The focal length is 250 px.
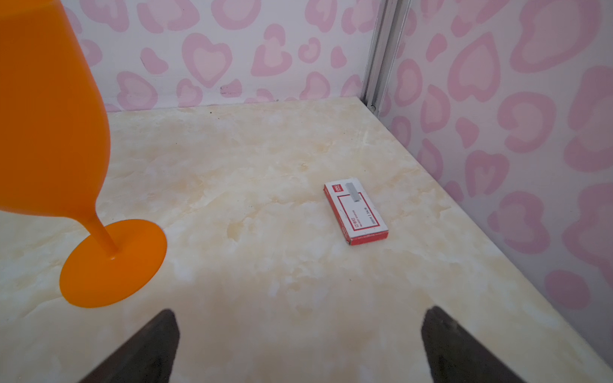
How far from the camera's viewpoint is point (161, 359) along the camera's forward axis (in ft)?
0.279

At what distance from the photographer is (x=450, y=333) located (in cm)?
8.3

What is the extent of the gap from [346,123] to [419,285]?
9.76 inches

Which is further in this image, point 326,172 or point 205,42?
point 205,42

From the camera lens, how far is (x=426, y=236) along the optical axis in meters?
0.252

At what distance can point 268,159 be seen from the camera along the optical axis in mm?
312

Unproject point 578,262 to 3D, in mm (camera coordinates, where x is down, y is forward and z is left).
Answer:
(62, 248, -255)

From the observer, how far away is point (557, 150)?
9.82 inches

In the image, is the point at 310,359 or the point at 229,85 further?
the point at 229,85

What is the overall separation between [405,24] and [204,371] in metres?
0.493

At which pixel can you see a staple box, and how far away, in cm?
(355, 213), 24.9 cm

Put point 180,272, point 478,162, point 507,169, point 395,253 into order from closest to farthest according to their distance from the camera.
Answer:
1. point 180,272
2. point 395,253
3. point 507,169
4. point 478,162

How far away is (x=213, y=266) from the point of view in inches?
8.22

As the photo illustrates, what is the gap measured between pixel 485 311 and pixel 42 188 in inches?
11.72

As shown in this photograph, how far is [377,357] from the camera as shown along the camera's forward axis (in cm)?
17.6

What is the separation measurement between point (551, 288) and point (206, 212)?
0.359m

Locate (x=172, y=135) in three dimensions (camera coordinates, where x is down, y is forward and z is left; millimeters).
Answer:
(-71, 329, 181)

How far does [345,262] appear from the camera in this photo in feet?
0.733
